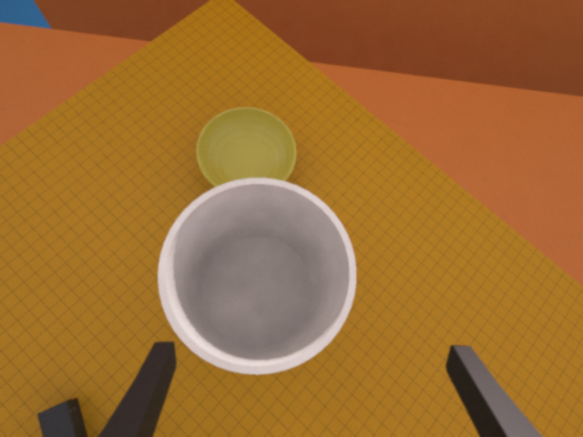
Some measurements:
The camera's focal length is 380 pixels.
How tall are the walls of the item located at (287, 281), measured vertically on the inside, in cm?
9.5

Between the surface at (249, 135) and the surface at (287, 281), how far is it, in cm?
14.4

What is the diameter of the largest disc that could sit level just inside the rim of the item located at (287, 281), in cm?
10.9

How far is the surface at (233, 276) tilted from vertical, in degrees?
90

